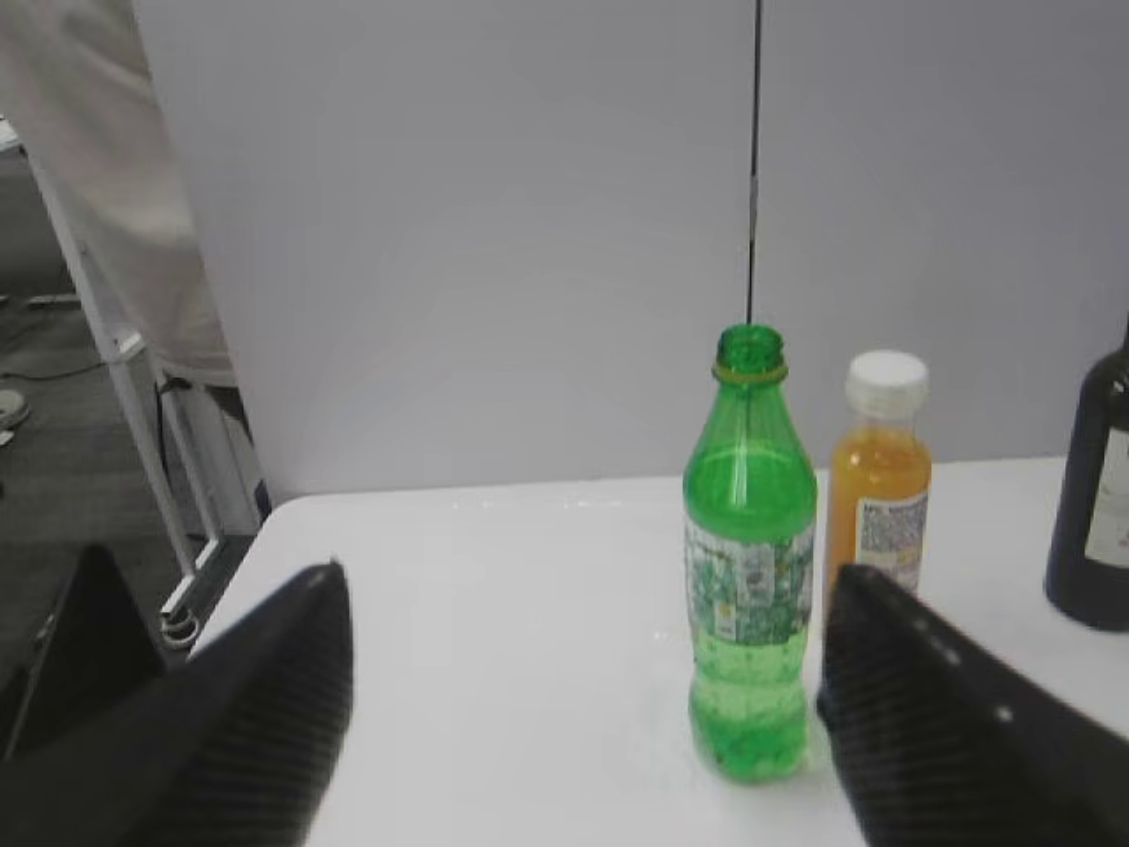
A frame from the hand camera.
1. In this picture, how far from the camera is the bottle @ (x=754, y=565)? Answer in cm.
I'd say 38.4 cm.
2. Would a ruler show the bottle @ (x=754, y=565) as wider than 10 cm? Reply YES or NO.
NO
